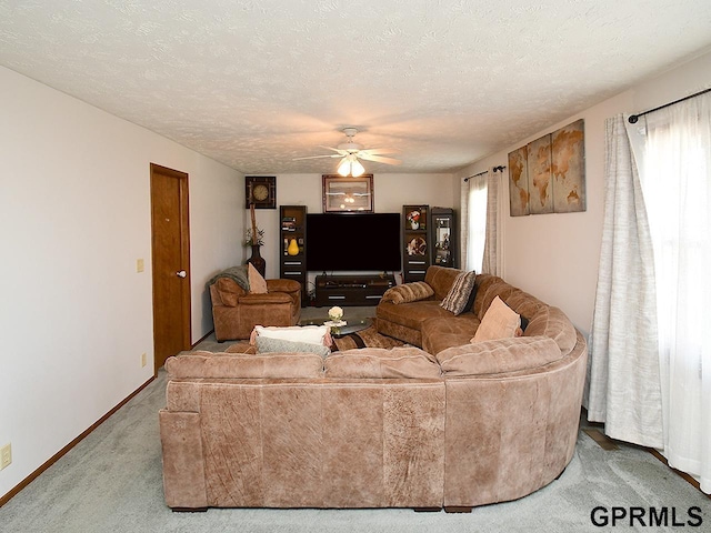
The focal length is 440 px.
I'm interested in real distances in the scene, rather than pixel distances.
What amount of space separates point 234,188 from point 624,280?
19.5 ft

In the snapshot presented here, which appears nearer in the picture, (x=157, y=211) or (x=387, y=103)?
(x=387, y=103)

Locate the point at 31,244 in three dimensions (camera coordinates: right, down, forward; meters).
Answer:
(-1.97, -0.13, 2.69)

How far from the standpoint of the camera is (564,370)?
2385 millimetres

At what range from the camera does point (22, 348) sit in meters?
2.62

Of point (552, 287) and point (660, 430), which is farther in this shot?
point (552, 287)

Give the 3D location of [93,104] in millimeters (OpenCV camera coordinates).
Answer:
(-1976, -1221, 3338)

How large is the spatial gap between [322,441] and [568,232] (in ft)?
9.51

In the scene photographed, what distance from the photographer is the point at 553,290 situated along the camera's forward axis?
4.19m

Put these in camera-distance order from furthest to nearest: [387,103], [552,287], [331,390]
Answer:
1. [552,287]
2. [387,103]
3. [331,390]

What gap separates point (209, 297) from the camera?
237 inches

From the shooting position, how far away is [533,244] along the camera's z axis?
4.61 meters

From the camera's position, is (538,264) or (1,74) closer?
(1,74)

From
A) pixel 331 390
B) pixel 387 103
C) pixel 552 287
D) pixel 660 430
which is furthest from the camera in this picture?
pixel 552 287

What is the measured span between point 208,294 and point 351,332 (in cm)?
243

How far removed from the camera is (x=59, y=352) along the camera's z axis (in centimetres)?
295

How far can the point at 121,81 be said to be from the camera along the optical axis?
2816 millimetres

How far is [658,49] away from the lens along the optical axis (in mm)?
2371

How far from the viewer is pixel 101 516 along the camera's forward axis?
7.50 ft

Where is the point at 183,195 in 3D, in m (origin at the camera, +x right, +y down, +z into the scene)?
(-2.01, -0.83, 5.17)

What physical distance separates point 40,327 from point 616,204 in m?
3.84

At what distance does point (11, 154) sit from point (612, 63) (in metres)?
3.52

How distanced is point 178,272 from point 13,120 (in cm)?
270
